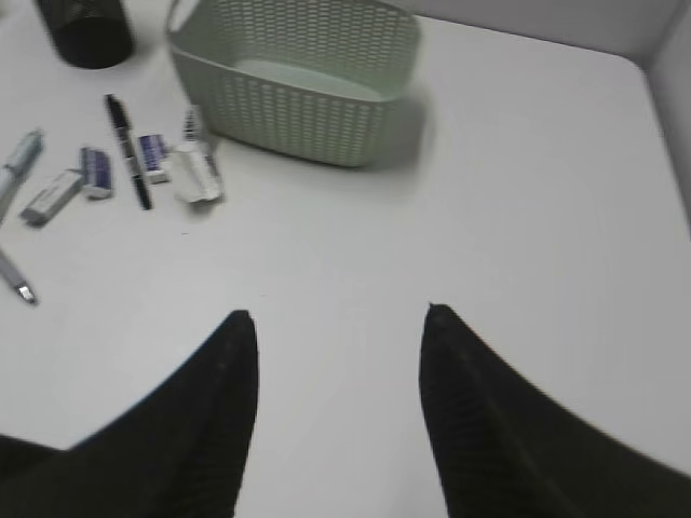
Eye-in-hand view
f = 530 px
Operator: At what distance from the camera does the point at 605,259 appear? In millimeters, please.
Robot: 450 mm
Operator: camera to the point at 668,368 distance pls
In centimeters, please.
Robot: 39.7 cm
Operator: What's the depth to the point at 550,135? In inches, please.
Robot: 21.2 in
